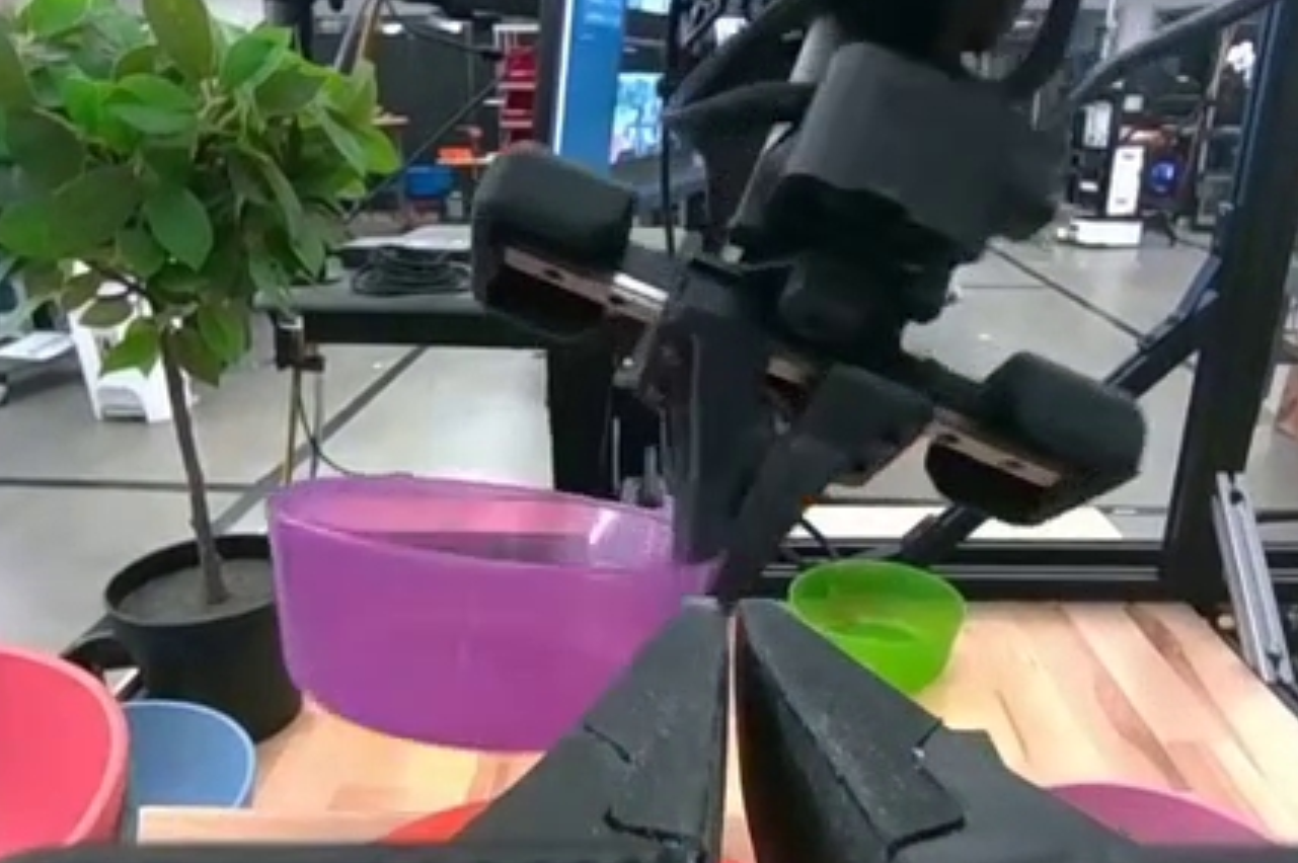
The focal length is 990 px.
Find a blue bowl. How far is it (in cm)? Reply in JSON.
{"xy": [189, 742], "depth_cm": 50.1}
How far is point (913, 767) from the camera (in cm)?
6.7
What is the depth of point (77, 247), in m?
0.417
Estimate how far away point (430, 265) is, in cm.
121.9
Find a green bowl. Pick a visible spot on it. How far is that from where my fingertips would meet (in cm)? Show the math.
Where the fingertips would meet: at (732, 640), depth ≈ 11.0 cm
Green bowl: at (880, 606), depth ≈ 69.9 cm
Ahead = object depth - fingertip depth = 69.9 - 11.0 = 58.9 cm
Right of the fingertips ≈ 15.9 cm
Down from the fingertips ≈ 7.9 cm
Straight-line distance = sqrt(ahead^2 + right^2 + down^2) = sqrt(58.9^2 + 15.9^2 + 7.9^2) = 61.5 cm
